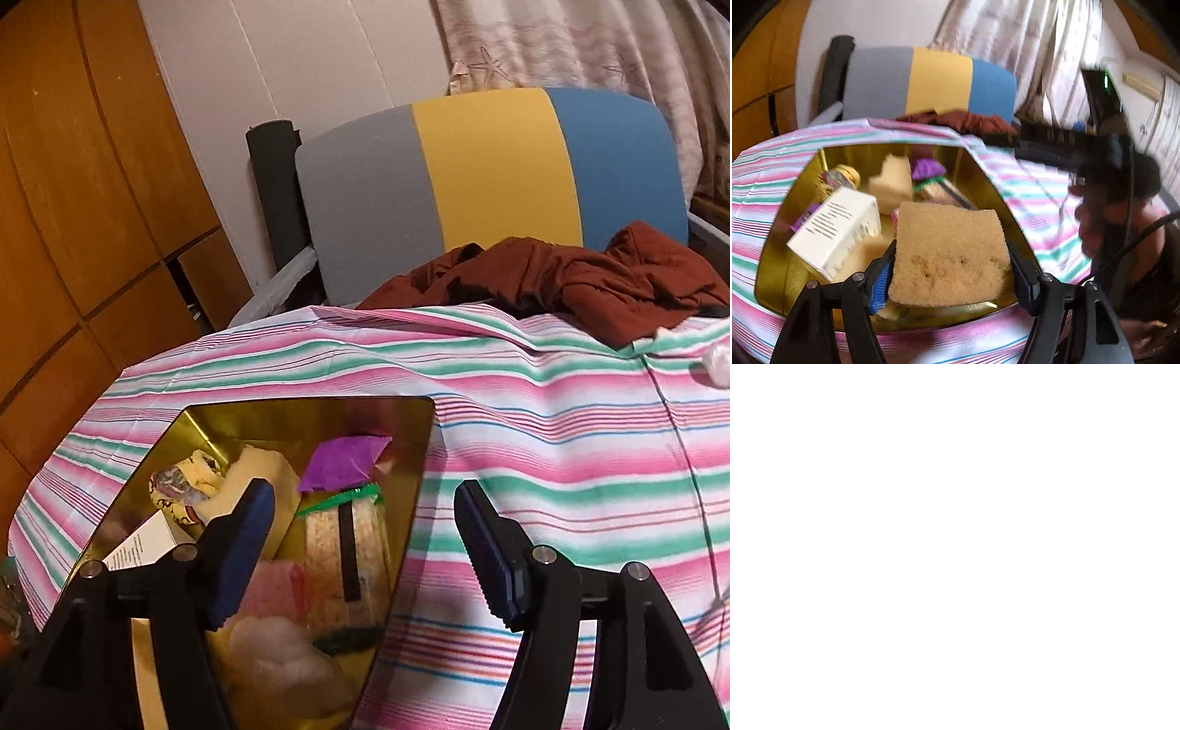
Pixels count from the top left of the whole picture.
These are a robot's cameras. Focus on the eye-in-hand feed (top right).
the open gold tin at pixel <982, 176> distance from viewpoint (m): 0.250
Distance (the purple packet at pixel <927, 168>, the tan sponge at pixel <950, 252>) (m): 0.197
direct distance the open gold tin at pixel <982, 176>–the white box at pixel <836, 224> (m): 0.200
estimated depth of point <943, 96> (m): 0.881
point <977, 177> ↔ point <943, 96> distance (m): 0.831
